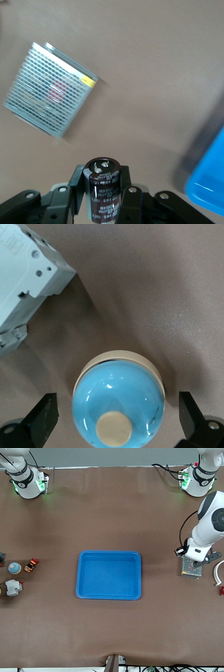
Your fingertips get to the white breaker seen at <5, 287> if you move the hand 55 millimetres left, 83 millimetres up and 48 millimetres back.
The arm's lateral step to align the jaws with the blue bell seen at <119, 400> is 3 millimetres right.
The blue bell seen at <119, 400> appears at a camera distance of 115 millimetres.
